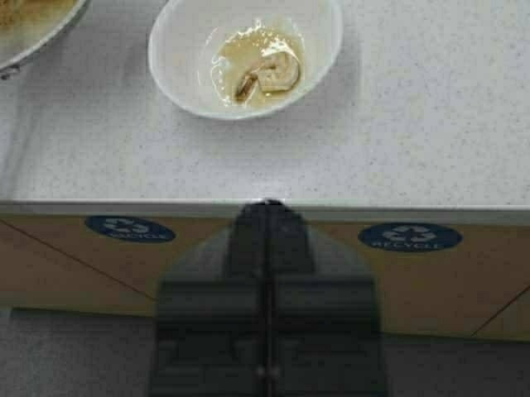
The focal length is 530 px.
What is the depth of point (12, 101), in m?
0.465
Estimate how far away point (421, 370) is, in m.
1.127
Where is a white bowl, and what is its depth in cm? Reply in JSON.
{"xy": [190, 32], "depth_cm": 43.2}
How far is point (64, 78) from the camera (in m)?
0.463
